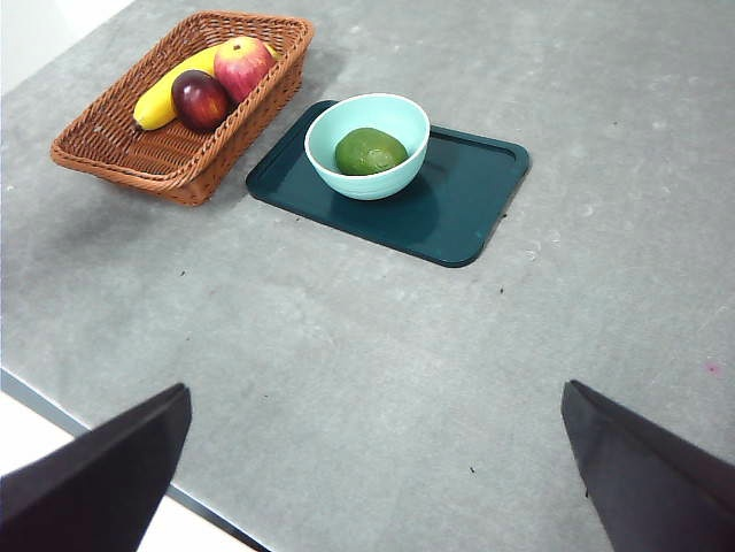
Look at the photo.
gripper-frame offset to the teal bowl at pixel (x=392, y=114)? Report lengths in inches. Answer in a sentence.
The displacement from the fingertips to the teal bowl in the end-effector frame is 0.6 inches to the right, 1.3 inches up and 17.1 inches forward.
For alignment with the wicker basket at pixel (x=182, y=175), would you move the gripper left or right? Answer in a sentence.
Horizontally, the wicker basket is offset from the gripper to the left.
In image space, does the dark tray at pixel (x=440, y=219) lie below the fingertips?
No.
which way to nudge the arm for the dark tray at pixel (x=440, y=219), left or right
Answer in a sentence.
Relative to my fingers, the dark tray is on my right.
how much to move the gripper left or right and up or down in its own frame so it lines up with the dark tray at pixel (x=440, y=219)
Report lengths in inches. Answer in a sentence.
It's 2.4 inches to the right and 2.2 inches down in the gripper's frame.
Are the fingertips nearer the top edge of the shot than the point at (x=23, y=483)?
Yes.
